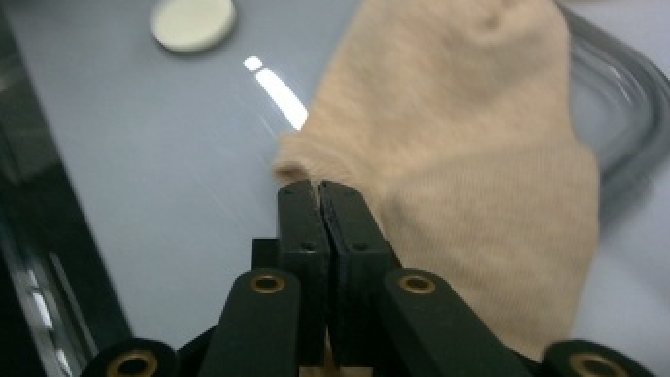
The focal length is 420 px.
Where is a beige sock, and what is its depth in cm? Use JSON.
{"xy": [437, 127], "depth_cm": 11.1}
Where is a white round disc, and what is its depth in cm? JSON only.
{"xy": [195, 12], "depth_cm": 17.7}
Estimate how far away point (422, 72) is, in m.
0.115
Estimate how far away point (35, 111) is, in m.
0.171
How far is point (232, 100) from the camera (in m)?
0.159
